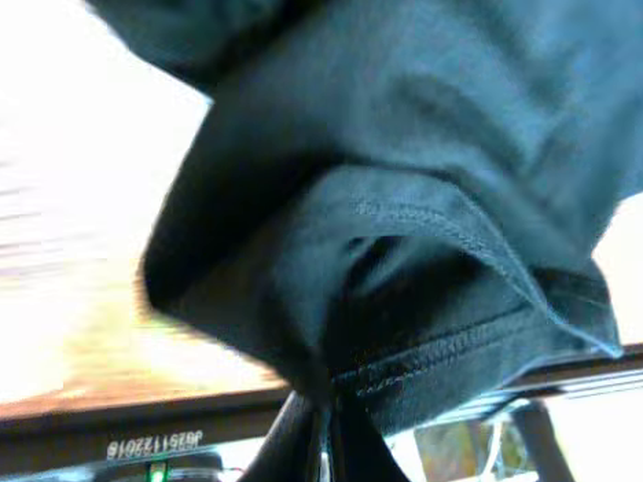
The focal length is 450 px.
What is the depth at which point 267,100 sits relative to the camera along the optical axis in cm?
9.6

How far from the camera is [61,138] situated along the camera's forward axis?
106 millimetres

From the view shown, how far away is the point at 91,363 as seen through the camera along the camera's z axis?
0.644 ft

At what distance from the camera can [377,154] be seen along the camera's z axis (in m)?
0.11

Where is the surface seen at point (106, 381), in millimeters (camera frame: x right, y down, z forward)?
(-102, 67, 213)

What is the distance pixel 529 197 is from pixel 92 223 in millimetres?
129

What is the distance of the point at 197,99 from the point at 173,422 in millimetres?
190

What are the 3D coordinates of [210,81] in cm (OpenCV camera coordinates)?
(-2.4, -3.4, 9.6)

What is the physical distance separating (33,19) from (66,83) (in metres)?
0.01

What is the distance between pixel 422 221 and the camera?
11.8cm

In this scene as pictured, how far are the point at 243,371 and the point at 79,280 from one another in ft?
0.35

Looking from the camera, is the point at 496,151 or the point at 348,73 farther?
the point at 496,151

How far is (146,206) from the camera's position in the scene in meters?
0.13

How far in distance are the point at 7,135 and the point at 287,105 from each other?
6.5 cm

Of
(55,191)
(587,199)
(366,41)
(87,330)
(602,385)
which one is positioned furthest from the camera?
(602,385)

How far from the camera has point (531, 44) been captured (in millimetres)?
104

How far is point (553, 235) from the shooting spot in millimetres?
142

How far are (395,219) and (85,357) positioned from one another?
5.98 inches

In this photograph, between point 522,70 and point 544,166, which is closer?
point 522,70

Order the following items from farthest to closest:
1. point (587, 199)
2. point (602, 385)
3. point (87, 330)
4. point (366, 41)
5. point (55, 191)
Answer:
1. point (602, 385)
2. point (87, 330)
3. point (587, 199)
4. point (55, 191)
5. point (366, 41)

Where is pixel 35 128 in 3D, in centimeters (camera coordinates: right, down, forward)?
(-6.6, -2.6, 10.3)

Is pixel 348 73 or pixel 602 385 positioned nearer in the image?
pixel 348 73

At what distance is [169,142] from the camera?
0.11 m
